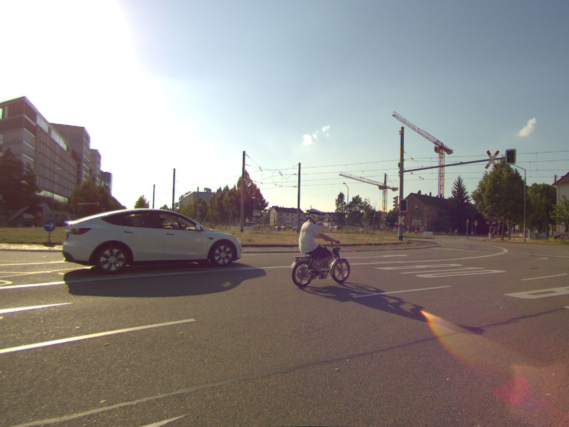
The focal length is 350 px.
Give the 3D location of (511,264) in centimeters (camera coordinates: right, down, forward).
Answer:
(852, 183, 1254)

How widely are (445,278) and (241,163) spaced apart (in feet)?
103

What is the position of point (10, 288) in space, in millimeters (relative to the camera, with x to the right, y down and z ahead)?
(-5271, 1387, 7158)

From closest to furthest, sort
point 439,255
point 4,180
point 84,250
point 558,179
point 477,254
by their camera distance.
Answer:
point 84,250
point 439,255
point 477,254
point 4,180
point 558,179

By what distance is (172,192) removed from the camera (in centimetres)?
5191

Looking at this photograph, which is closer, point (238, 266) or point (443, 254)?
point (238, 266)

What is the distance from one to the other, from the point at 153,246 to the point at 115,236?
3.09 ft

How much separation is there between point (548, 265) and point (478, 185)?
43174 millimetres

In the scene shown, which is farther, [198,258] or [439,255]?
[439,255]

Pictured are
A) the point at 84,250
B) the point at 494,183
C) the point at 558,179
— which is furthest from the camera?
the point at 558,179

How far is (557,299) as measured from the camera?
6.64 m

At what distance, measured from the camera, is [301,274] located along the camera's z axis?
24.5 feet

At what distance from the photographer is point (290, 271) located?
749cm

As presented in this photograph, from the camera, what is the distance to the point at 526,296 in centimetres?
685

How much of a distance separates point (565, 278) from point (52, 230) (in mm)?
13311

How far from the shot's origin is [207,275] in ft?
28.9

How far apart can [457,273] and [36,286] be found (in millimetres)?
10397

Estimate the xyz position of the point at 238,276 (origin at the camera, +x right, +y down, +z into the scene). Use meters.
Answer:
(-1.12, 1.49, 8.70)

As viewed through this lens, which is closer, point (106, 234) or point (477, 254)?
point (106, 234)

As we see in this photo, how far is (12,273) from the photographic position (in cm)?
876

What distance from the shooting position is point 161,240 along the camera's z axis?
31.5 feet

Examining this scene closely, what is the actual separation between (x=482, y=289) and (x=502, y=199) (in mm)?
48268

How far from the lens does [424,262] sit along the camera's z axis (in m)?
12.7
